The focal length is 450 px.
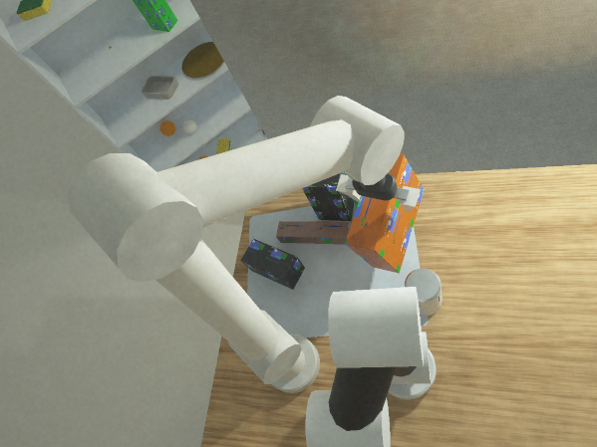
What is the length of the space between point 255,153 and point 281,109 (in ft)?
2.787

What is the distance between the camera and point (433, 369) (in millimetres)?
920

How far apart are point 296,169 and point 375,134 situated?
0.421 ft

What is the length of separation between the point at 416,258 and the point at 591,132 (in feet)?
2.241

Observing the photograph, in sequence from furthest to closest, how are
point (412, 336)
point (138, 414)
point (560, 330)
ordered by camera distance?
point (138, 414), point (560, 330), point (412, 336)

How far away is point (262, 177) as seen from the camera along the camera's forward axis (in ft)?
1.751

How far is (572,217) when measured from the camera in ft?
3.323

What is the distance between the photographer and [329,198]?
1.081 meters

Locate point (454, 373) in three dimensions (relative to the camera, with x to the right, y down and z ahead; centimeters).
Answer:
(32.6, 31.4, 93.7)

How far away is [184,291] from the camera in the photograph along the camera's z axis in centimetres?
55.9

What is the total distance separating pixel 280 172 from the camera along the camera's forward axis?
1.802 feet

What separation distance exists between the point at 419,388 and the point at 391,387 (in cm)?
5.6

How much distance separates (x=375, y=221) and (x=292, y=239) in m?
0.333

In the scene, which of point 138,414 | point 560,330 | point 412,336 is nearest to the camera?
point 412,336

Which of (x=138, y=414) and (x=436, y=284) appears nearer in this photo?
(x=436, y=284)

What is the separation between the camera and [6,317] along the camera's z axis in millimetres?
2472

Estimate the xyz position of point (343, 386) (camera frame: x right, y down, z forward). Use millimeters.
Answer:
(57, 209, 575)

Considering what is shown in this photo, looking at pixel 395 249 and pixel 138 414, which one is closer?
pixel 395 249

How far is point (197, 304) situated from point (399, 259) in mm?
520

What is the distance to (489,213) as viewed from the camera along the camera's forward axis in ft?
3.519

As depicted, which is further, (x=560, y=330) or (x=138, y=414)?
(x=138, y=414)

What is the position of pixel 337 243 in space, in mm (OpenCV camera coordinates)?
(99, 50, 1145)

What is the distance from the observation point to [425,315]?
0.998 meters
